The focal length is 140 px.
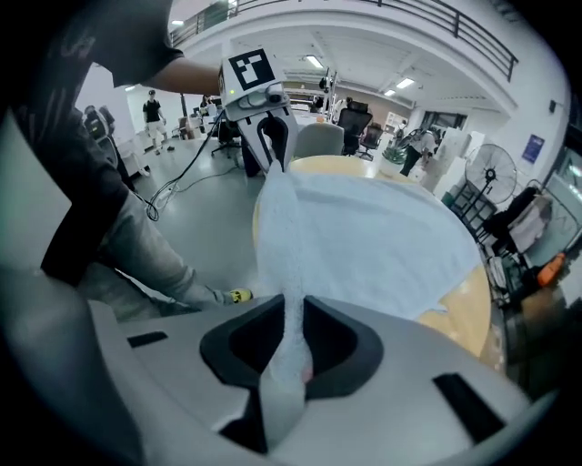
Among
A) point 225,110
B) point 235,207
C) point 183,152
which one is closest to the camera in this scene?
point 225,110

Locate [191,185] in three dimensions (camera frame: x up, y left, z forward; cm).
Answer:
(61.3, 143.4, 158.5)

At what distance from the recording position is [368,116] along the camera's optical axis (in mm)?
1514

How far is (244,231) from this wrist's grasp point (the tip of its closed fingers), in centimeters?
117.6

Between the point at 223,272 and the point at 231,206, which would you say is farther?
the point at 231,206

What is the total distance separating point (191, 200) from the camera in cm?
139.6

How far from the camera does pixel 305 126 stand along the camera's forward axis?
2.454ft

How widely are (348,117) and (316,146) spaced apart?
1571 millimetres

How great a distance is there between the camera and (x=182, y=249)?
3.289 ft

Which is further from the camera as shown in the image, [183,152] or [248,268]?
[183,152]

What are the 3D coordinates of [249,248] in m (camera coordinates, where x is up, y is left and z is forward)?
(-0.158, 0.373, 1.084)

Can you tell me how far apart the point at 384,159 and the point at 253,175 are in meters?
1.761

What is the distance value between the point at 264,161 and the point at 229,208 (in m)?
1.315

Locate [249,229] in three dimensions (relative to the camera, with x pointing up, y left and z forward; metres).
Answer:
(-0.002, 0.413, 1.208)

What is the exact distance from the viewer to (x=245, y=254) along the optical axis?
3.443ft

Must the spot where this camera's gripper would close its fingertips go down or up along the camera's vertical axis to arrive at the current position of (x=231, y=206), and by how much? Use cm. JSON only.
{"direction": "up", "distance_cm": 30.5}

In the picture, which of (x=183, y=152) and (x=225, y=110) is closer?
(x=225, y=110)

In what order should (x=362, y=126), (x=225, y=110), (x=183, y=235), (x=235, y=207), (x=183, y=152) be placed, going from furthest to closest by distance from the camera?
1. (x=183, y=152)
2. (x=362, y=126)
3. (x=235, y=207)
4. (x=183, y=235)
5. (x=225, y=110)

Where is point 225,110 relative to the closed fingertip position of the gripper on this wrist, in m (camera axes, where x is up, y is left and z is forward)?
(0.238, 0.101, 0.053)

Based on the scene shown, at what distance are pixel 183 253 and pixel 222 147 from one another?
93.92 inches

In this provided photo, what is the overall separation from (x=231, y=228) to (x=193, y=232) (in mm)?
387

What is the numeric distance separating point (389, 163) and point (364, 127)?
194.6 cm

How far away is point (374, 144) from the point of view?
3.548m

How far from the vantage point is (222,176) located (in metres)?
1.760

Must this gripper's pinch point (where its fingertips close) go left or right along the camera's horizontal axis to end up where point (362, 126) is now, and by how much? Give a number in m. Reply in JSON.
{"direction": "right", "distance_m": 0.985}

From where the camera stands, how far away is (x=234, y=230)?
119.0 cm

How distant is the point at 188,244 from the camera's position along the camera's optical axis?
104.5cm
